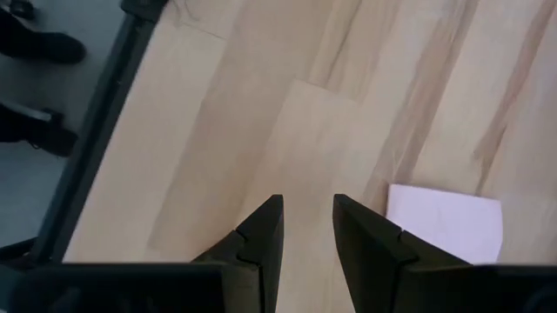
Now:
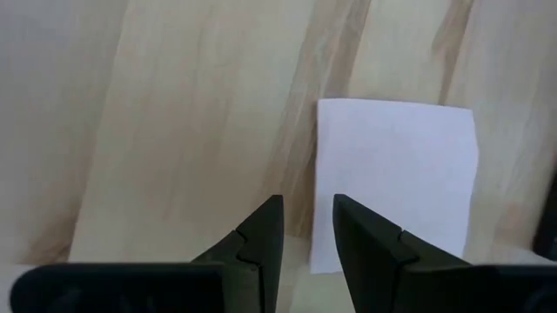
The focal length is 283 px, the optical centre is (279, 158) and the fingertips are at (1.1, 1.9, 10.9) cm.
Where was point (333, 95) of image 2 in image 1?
[401, 180]
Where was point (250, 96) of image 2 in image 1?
[345, 176]
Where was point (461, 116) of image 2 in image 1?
[491, 206]
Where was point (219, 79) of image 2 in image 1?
[327, 162]
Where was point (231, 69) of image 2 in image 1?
[335, 158]
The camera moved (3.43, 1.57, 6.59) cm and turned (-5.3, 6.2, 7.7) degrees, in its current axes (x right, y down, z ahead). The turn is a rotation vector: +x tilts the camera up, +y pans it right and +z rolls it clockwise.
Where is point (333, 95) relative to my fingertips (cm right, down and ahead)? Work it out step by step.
Same point in image 1: (401, 180)
Lens distortion: small
With the camera's turn undone = (401, 180) rotated by (5.3, -6.2, -7.7) degrees = (366, 140)
Shift in y = 140 - 95 = 45 px
Pixels from centre = 140 - 158 = -18 px
Depth = (focal length · move down - pixels from centre · move ahead) / shift = (283 · 1.57 - (-18) · 6.59) / 45 = (444.31 - (-118.62)) / 45 = 562.93 / 45 = 12.5 cm
Right of the camera = (x - centre x) · depth / focal length = (333 - 279) · 12.5 / 283 = 2.4 cm
Down from the camera = (y - centre y) · depth / focal length = (95 - 158) · 12.5 / 283 = -2.8 cm
Offset = (right, down, depth) - fingertips = (2.4, -2.8, 12.5) - (1.1, 1.9, 10.9) = (1.3, -4.7, 1.6) cm
If I closed now, would that point be between the fingertips? no
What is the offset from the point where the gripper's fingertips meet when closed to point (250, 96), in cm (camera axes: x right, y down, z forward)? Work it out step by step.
Same point in image 1: (345, 176)
Lens distortion: small
With the camera's turn undone = (345, 176) rotated by (5.3, -6.2, -7.7) degrees = (313, 143)
Shift in x = 313 - 250 = 63 px
Pixels from centre = 313 - 279 = 34 px
Depth = (focal length · move right - pixels from centre · move ahead) / shift = (283 · 3.43 - 34 · 6.59) / 63 = (970.69 - 224.06) / 63 = 746.63 / 63 = 11.9 cm
Right of the camera = (x - centre x) · depth / focal length = (250 - 279) · 11.9 / 283 = -1.2 cm
Down from the camera = (y - centre y) · depth / focal length = (96 - 158) · 11.9 / 283 = -2.6 cm
Offset = (right, down, depth) - fingertips = (-1.2, -2.6, 11.9) - (1.1, 1.9, 10.9) = (-2.3, -4.5, 1.0) cm
If I closed now, would that point be between the fingertips? no
